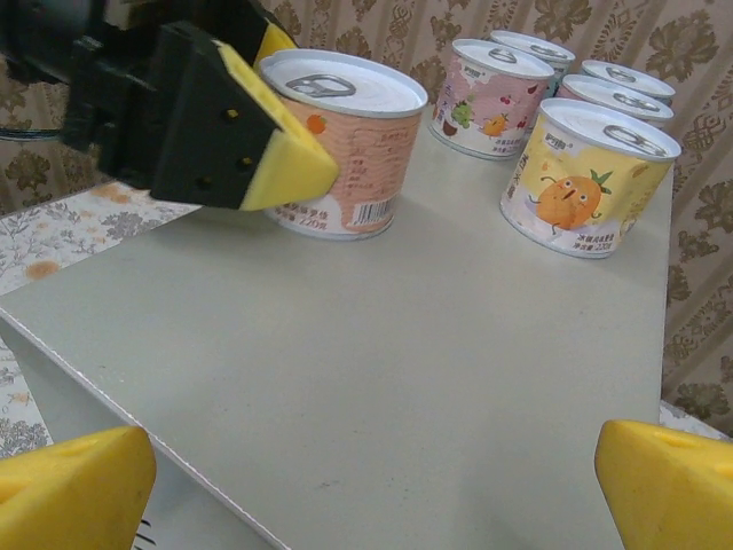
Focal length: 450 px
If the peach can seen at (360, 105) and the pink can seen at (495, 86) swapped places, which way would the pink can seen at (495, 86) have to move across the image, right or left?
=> left
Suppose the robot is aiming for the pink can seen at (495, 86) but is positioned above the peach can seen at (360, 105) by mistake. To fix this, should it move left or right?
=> right
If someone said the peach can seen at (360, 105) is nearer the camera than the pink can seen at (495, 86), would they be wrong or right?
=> right
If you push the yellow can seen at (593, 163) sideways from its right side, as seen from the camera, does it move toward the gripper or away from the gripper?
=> toward the gripper
